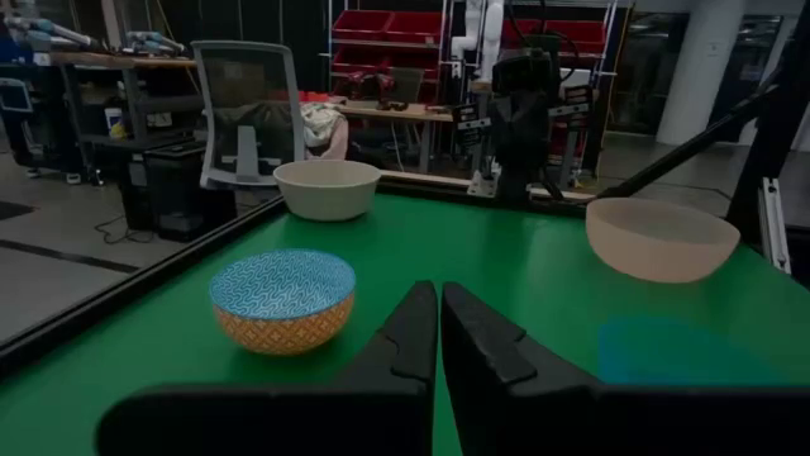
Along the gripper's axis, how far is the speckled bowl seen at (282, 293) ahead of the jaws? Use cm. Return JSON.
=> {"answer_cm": 23.3}
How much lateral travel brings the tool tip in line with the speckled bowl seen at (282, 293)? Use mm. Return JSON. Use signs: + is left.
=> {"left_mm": 125}
